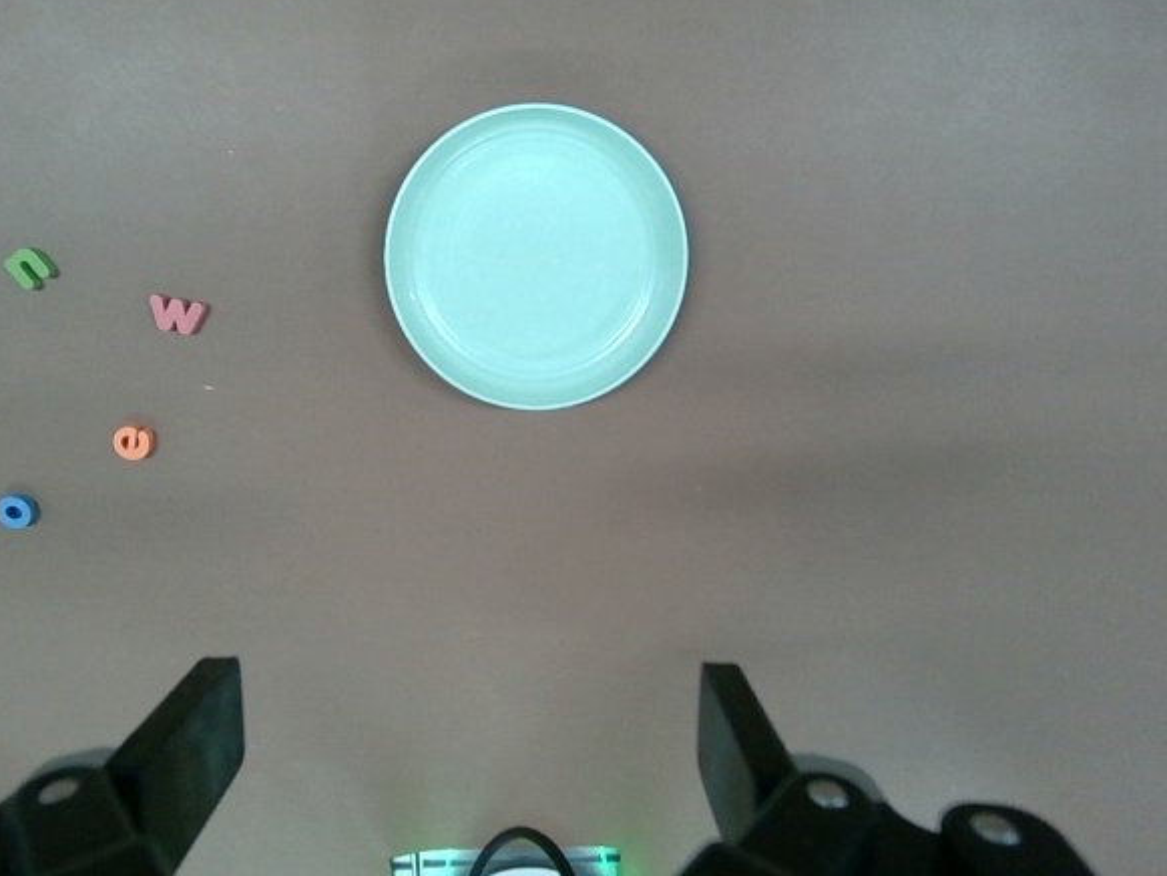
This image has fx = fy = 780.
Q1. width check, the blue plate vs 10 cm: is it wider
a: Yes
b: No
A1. a

